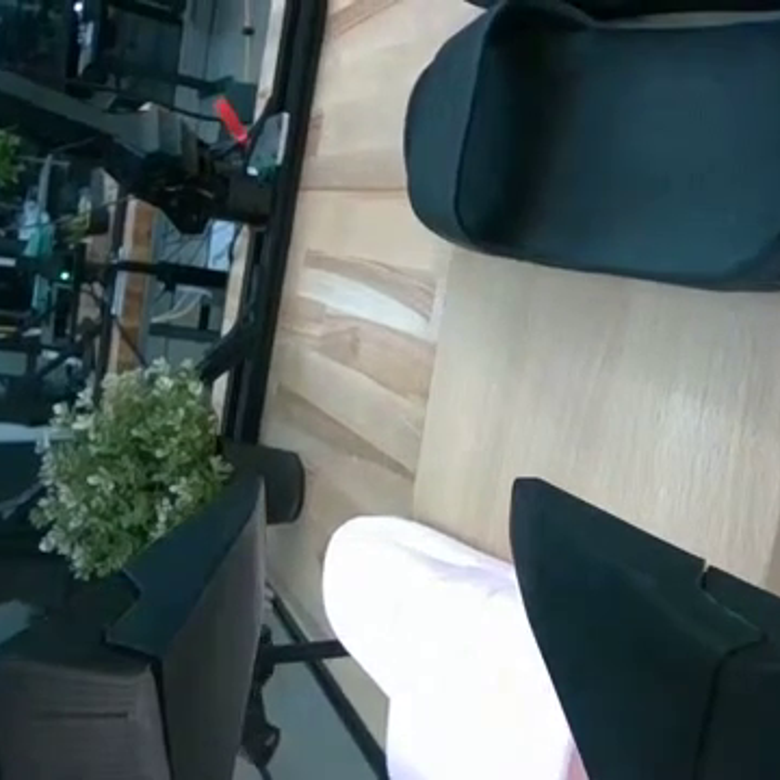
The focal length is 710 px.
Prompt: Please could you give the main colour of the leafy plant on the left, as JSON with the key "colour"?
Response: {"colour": "green"}

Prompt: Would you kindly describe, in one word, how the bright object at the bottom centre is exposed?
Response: Overexposed

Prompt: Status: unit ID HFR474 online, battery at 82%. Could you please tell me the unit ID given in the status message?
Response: HFR474

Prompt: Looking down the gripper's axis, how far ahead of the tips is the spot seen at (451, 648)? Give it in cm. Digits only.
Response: 9.9

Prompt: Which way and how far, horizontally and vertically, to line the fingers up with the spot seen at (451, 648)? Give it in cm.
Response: right 2.8 / down 11.3

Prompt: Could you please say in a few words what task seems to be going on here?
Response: Possibly handling a white object

